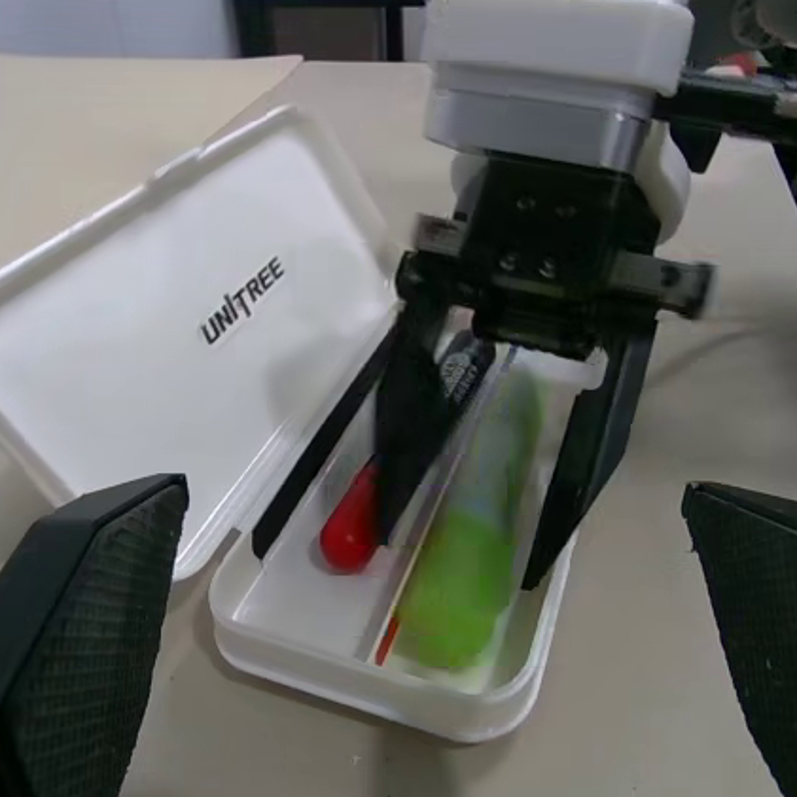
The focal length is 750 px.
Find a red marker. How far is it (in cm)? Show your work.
Pixel: (351, 529)
Edge pixels: (330, 516), (377, 516)
Size in pixels = 377 - 330 = 47 px
Actual size ~ 1.4 cm
Distance = focal length * actual size / size in pixels = 750 * 1.4 / 47 = 22.3 cm
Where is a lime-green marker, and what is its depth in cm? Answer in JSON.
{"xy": [472, 521], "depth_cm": 21.5}
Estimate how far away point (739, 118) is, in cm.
15.4
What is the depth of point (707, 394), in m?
0.276
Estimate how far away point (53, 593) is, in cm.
6.6
